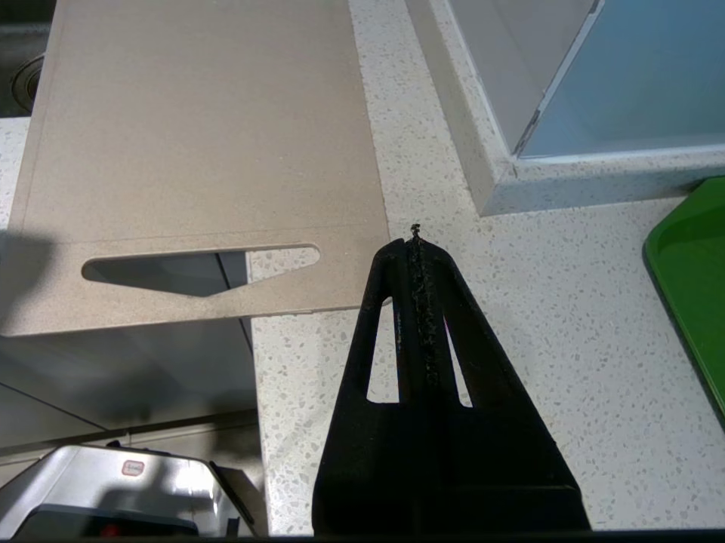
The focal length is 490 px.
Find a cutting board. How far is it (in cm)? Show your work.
Position in the image: (200, 148)
Edges: (22, 167), (376, 167)
Size in the image = 376 - 22 = 354 px
Real size ≈ 25.3 cm
Depth = focal length × real size / size in the image = 490 × 25.3 / 354 = 35.0 cm
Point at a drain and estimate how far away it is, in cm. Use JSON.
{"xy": [26, 78], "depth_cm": 63.8}
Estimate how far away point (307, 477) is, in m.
0.271
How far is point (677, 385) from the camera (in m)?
0.315
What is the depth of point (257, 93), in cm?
38.9
